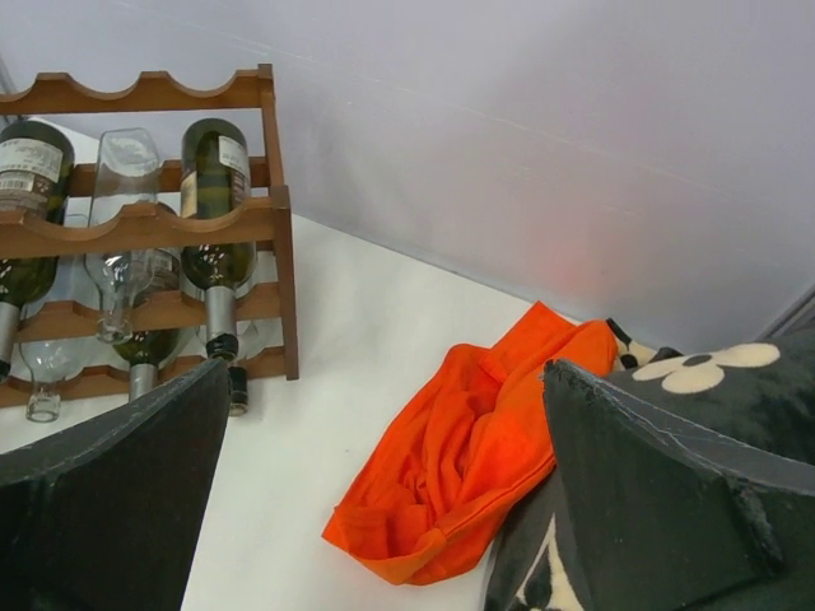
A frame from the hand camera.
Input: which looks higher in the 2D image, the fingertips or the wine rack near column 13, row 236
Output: the wine rack near column 13, row 236
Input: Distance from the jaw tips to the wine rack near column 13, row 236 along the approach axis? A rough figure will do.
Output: about 23 centimetres
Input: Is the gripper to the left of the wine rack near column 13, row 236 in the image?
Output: no
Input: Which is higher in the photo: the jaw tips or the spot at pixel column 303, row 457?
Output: the jaw tips
